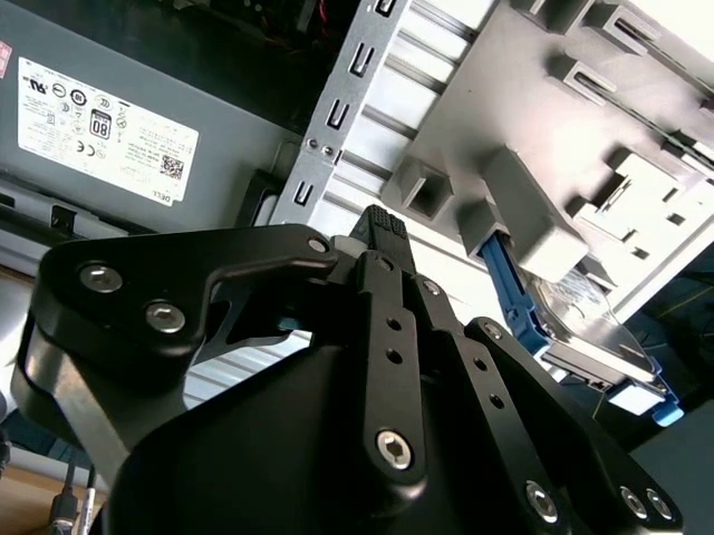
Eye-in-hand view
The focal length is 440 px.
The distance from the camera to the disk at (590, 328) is 11in.
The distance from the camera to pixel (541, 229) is 9in.
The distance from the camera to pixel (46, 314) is 3in.
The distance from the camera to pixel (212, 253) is 4in.
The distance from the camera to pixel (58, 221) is 8in.
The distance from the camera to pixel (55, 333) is 3in.
